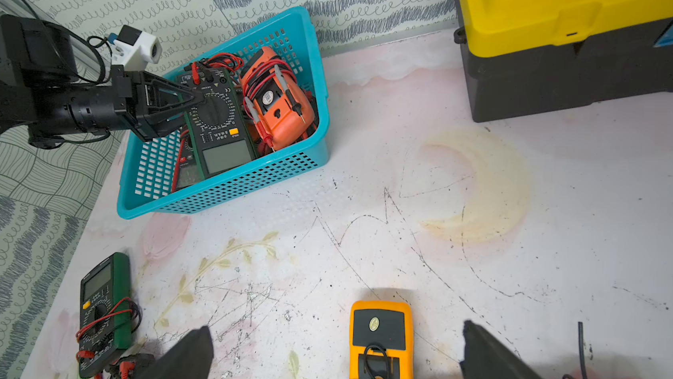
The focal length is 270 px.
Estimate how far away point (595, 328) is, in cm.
25.6
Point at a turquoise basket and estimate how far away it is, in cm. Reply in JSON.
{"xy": [286, 33], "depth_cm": 45.9}
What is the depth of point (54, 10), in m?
0.553
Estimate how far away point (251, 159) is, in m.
0.401
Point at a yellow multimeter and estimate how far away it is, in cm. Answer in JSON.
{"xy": [381, 319], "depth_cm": 29.2}
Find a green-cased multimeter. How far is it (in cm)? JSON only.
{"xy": [105, 286], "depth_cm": 46.0}
